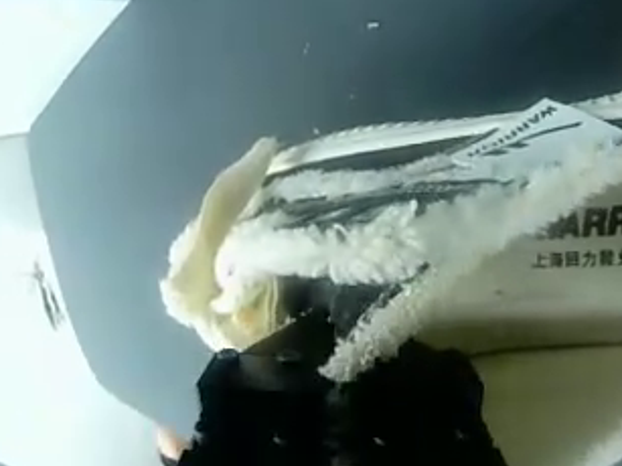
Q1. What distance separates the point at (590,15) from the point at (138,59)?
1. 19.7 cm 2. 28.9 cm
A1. 2.

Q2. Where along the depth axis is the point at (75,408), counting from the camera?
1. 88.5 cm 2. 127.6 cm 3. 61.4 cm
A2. 2.

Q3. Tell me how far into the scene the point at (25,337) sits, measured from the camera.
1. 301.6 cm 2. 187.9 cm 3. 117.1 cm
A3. 3.

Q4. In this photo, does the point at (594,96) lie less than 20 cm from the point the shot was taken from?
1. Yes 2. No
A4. 1.

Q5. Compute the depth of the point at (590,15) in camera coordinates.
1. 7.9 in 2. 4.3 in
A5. 2.

